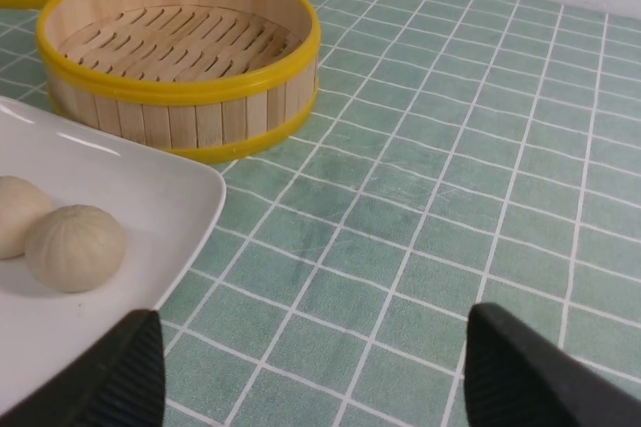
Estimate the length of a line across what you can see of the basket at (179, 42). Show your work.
Real size ≈ 20.7 cm
Edge pixels: (39, 50), (317, 73)
Size in pixels = √((317 − 39)² + (73 − 50)²) = 279 px
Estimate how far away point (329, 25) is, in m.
0.652
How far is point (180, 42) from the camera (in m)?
0.552
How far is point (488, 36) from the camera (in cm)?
64.7
